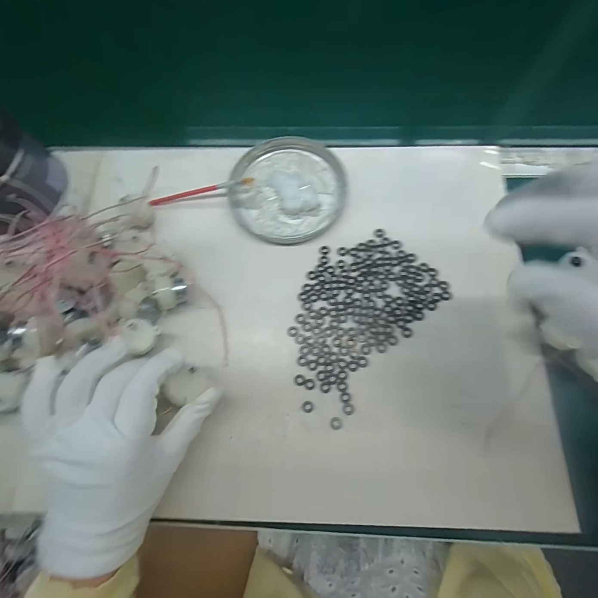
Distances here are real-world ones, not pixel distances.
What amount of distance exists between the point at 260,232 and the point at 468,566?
14.39 inches

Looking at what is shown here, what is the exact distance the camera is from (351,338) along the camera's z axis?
0.293m

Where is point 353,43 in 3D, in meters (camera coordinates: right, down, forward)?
(0.152, -0.715, 0.842)

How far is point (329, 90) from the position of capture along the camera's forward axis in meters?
0.905

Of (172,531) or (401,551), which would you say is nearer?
(401,551)

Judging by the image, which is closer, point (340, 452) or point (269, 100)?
point (340, 452)

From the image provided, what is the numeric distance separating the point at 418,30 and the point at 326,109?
29.5cm

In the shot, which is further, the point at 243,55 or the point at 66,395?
the point at 243,55

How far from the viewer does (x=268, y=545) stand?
1.137 ft

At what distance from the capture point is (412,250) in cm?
31.8

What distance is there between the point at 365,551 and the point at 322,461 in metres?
0.109

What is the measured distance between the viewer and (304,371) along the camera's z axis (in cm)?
28.5

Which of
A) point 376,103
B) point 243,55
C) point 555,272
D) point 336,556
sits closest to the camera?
point 555,272

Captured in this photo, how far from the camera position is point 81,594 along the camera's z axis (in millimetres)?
198

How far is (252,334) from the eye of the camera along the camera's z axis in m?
0.299

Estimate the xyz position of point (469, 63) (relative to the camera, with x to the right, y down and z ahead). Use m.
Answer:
(0.440, -0.608, 0.776)

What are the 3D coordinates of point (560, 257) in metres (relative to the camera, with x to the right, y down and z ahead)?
(0.113, -0.018, 0.129)

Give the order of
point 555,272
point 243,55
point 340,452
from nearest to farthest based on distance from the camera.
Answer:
point 555,272 < point 340,452 < point 243,55

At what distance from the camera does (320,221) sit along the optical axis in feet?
1.096

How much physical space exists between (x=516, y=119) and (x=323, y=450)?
94.7 centimetres

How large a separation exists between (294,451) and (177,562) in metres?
0.183

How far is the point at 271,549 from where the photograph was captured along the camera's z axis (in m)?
0.342

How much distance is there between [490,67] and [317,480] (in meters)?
1.007
